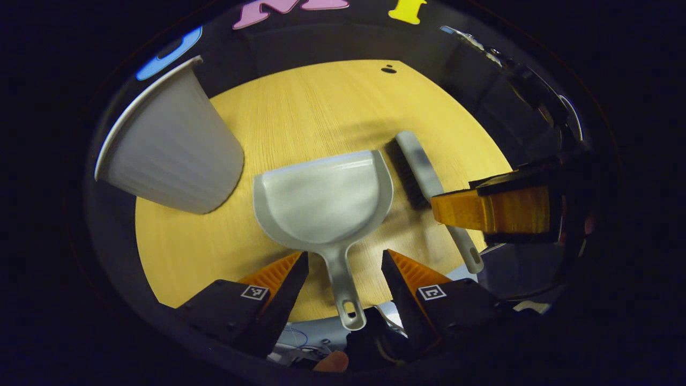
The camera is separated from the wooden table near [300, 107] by 11.2 inches.
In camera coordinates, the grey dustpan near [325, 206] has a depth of 8.6 inches.
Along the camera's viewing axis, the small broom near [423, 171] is 7.6 inches out.
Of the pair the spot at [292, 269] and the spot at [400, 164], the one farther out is the spot at [400, 164].
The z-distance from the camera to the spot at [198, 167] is 5.5 inches.
